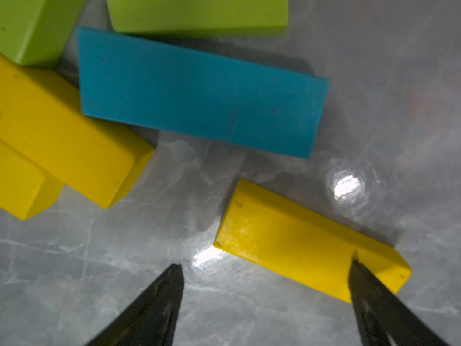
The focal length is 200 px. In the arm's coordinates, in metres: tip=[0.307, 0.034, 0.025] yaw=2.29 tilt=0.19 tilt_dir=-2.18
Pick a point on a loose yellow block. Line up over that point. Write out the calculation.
Loose yellow block: pixel (306, 249)
Spot straight below the gripper: (259, 271)
Error right in the image ≈ 0.021 m
Error up in the image ≈ 0.012 m
Image right, in the arm's axes = (cos(yaw), sin(yaw)) = (cos(2.29), sin(2.29)) = (-0.659, 0.752)
Image up, in the arm's axes = (-sin(yaw), cos(yaw)) = (-0.752, -0.659)
Move = error right * image right + error up * image up = 0.021 * (-0.659, 0.752) + 0.012 * (-0.752, -0.659) = (-0.023, 0.008) m
Goal = tip + move = (0.307, 0.034) + (-0.023, 0.008) = (0.284, 0.042) m
Distance to move = sqrt((-0.023)^2 + 0.008^2) = 0.024 m
Lined up before the move (within 0.02 m)? 0.024 >= 0.02, so no
